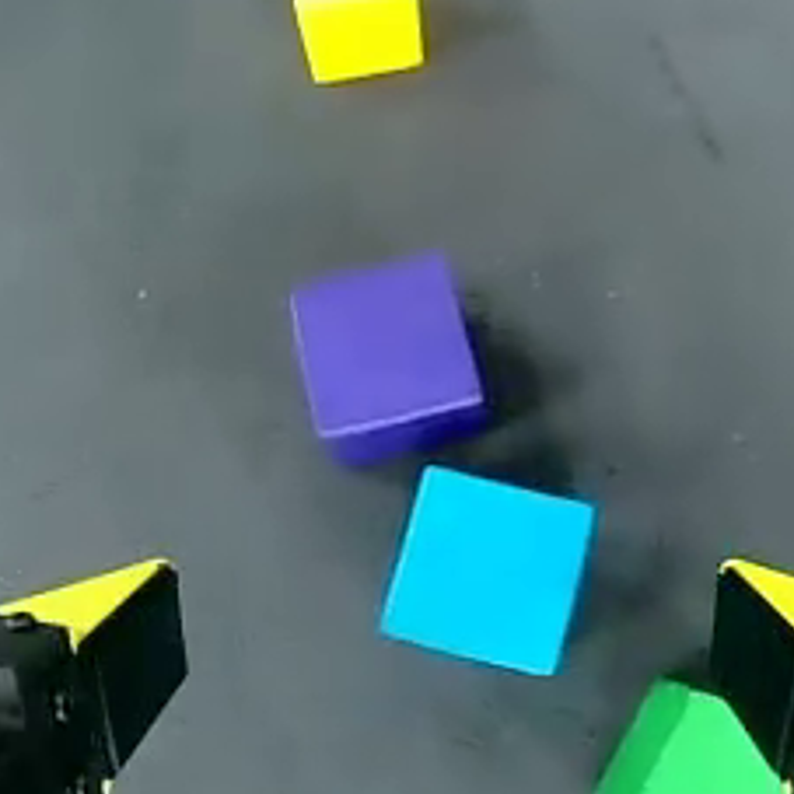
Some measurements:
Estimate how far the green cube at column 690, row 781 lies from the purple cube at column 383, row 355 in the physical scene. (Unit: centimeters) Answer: approximately 9.2 centimetres
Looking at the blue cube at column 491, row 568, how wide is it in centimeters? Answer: approximately 3.0 centimetres
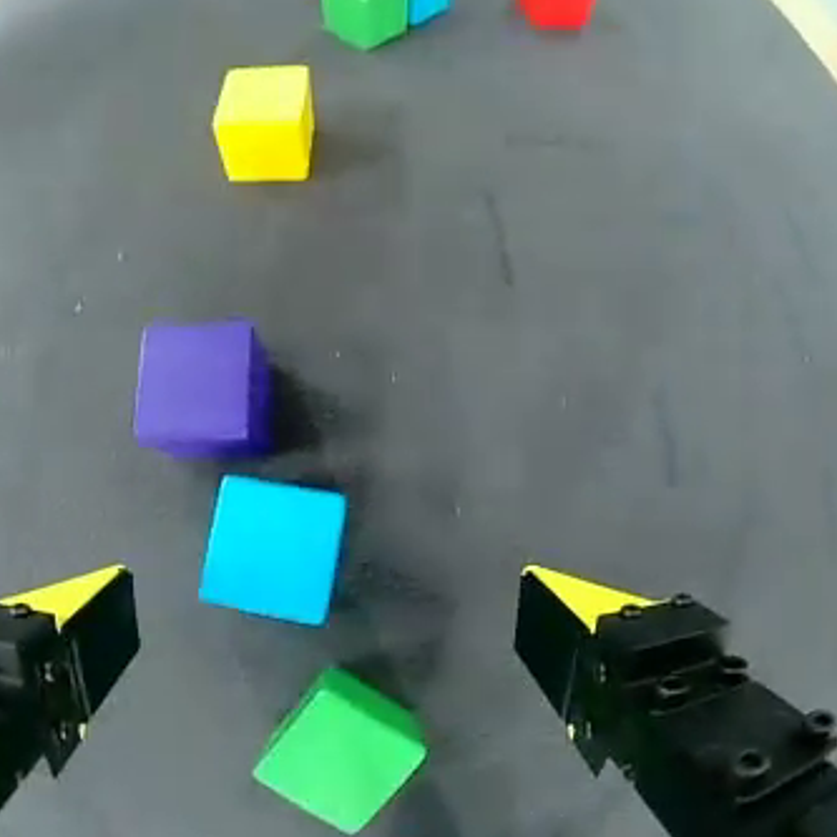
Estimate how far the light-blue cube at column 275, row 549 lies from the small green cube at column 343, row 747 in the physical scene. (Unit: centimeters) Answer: approximately 5.0 centimetres
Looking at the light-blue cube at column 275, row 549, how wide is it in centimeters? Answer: approximately 3.1 centimetres
